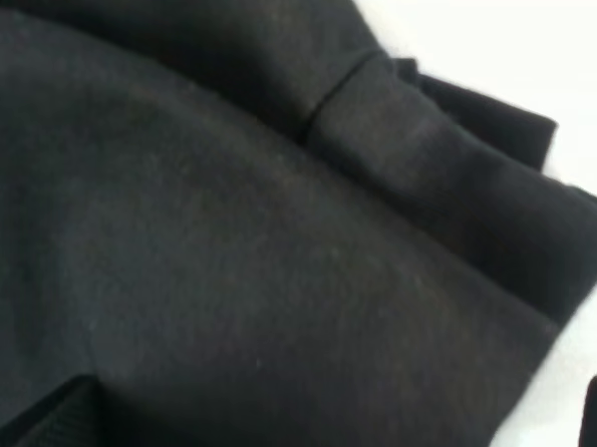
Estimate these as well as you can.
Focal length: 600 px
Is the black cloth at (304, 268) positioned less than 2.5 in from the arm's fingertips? yes
